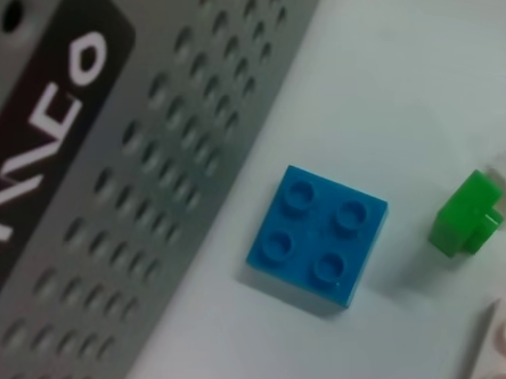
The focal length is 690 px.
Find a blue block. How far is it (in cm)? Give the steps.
Position in the image: (318, 240)
Edges: (296, 284), (338, 183)
Span in the image = √((338 − 296)² + (284 − 183)²) = 109 px
Actual span ≈ 3.1 cm
Depth = focal length × actual span / span in the image = 690 × 3.1 / 109 = 19.6 cm
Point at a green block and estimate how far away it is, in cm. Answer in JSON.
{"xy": [468, 215], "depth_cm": 17.2}
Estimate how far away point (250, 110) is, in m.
0.183
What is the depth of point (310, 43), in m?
0.218
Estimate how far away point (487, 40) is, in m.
0.216
